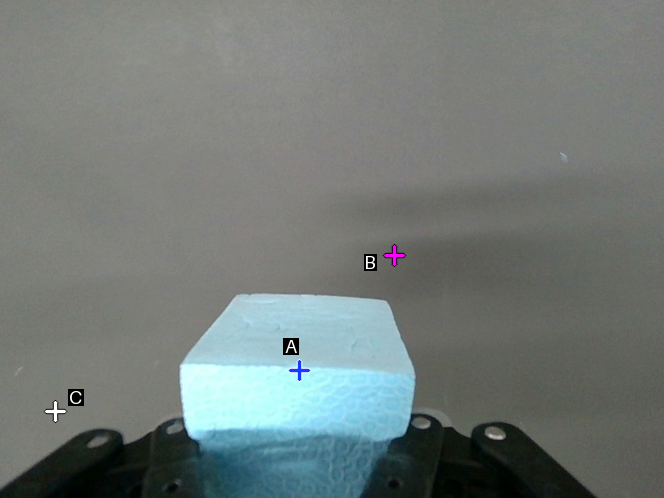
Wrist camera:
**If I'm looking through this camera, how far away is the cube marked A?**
4.3 inches

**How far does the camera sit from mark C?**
21.3 inches

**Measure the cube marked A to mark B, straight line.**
14.2 inches

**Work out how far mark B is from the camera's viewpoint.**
18.1 inches

